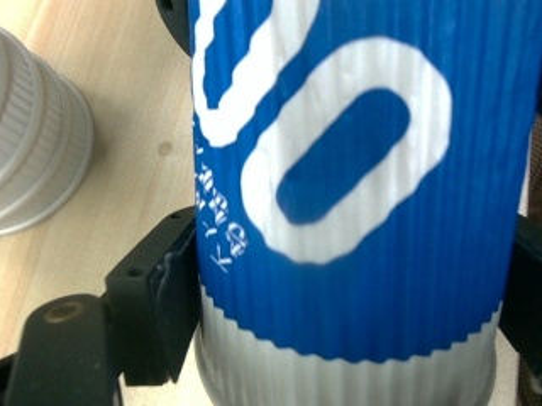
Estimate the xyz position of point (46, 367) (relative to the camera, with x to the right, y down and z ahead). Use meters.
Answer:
(-0.030, 0.022, 0.051)

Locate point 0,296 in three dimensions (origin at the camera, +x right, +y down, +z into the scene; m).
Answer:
(-0.108, 0.038, 0.157)

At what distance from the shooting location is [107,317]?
0.209ft

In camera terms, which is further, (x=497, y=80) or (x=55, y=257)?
(x=55, y=257)

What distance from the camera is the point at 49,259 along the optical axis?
158 mm

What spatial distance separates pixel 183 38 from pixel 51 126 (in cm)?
8.9

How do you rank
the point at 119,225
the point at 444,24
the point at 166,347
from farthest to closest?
the point at 119,225
the point at 166,347
the point at 444,24

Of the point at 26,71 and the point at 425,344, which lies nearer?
the point at 425,344

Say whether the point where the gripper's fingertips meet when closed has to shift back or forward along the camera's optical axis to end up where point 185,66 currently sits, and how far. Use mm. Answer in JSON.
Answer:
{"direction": "forward", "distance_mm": 59}

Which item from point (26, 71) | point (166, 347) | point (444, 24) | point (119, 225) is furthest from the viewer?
point (119, 225)

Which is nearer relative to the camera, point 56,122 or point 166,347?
point 166,347

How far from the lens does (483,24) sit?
0.04m

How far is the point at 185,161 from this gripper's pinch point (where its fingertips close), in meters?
0.08

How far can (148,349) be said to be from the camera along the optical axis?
6.9cm

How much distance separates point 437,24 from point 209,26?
0.097 ft

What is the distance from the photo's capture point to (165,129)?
6.49 inches

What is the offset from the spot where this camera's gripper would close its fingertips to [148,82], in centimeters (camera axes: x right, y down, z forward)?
(-7.5, -6.2, 5.9)

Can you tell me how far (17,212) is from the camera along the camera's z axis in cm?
14.8

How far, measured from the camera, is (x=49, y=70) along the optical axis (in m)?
0.15

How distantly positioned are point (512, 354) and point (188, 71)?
175 mm

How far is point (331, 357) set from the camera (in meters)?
0.05

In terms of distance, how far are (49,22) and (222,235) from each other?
0.603ft

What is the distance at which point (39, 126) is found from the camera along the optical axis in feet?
0.45

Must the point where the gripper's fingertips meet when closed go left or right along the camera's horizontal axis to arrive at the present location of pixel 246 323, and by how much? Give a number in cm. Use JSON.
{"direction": "left", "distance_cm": 2.4}

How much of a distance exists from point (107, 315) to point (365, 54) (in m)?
0.06

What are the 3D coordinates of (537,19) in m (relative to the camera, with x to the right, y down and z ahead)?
(0.033, -0.023, 0.042)

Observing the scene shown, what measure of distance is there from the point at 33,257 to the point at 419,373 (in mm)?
159
